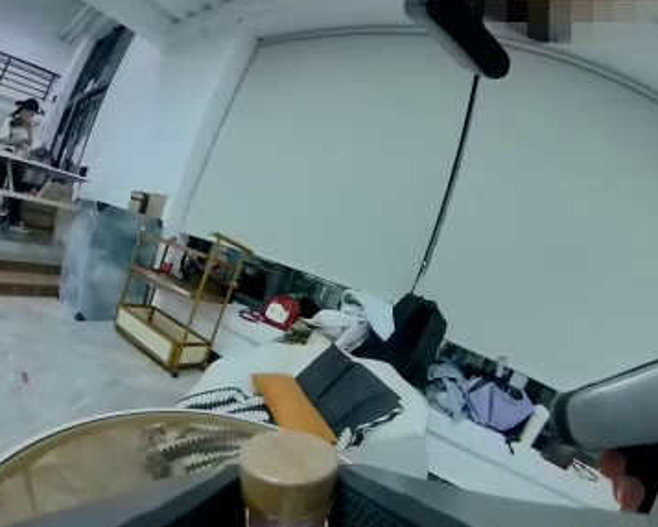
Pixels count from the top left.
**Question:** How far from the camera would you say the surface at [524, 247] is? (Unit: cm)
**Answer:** 129cm

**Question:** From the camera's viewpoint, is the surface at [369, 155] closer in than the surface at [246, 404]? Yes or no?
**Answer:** no

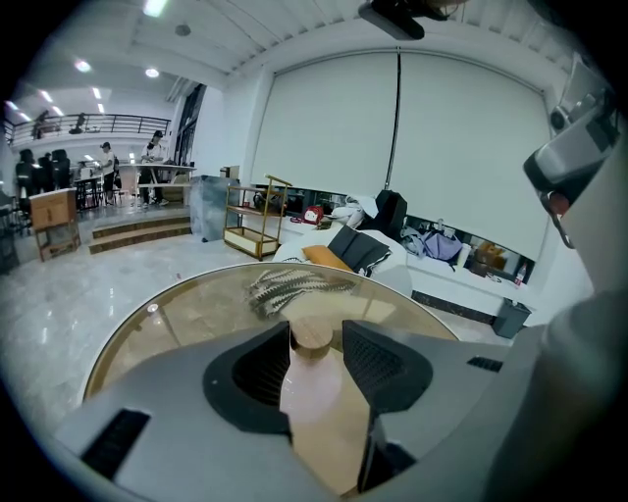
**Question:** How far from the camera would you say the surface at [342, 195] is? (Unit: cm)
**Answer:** 147cm

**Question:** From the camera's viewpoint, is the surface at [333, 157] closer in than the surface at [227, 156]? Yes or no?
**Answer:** yes

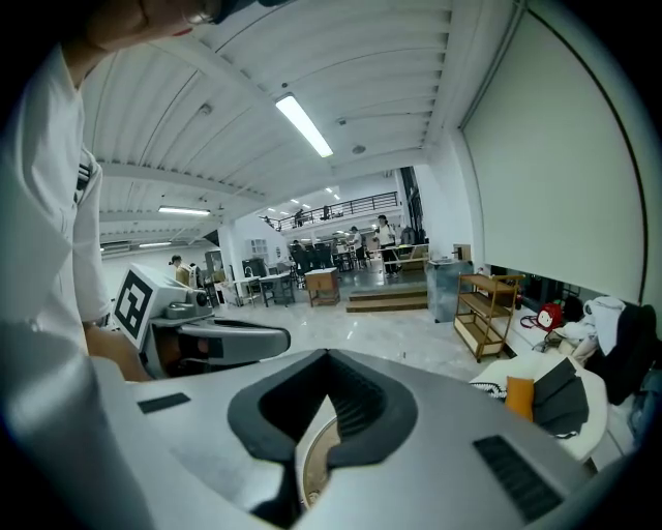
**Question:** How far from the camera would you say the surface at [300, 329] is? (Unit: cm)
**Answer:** 230cm

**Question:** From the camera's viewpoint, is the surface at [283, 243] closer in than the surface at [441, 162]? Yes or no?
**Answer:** no

